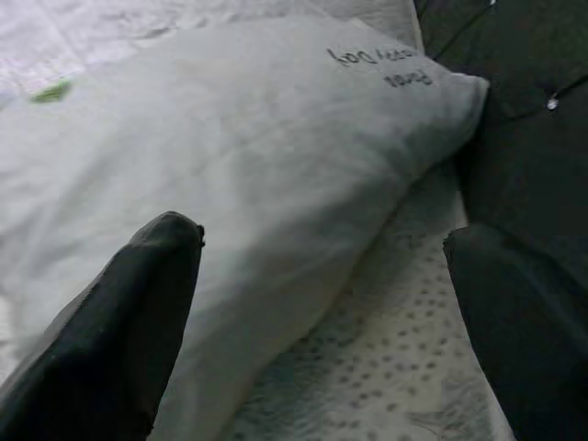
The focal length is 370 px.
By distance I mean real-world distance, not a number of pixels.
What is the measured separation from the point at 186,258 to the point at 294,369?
10.64 inches

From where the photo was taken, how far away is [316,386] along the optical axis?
0.321m

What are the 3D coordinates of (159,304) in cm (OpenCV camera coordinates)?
(-2.6, 1.7, 7.2)

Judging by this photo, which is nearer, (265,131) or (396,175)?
(265,131)

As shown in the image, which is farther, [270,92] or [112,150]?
[270,92]

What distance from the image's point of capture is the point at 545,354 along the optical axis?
6.5 centimetres

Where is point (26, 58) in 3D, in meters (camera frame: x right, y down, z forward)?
(-0.395, -0.236, 0.558)

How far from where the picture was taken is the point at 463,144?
1.663 feet

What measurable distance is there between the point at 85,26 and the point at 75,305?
0.752m

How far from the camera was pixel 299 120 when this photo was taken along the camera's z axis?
1.001ft

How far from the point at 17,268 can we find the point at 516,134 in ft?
1.543

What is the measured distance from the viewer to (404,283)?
0.401m

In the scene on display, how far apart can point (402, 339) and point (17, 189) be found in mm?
335

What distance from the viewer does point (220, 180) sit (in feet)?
0.842

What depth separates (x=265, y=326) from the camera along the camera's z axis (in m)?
0.255

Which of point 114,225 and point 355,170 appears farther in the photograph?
point 355,170

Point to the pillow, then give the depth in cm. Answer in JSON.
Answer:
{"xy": [248, 165], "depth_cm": 26.9}

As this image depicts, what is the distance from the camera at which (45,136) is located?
0.267 m
